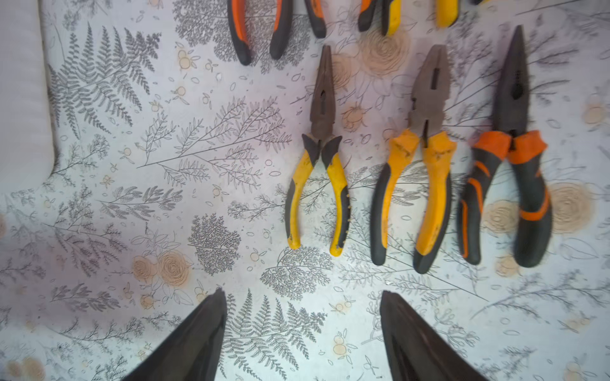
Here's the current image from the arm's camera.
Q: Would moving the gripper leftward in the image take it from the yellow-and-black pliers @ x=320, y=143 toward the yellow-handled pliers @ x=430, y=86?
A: no
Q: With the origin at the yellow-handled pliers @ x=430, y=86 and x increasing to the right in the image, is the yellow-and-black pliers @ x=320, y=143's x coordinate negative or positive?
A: negative
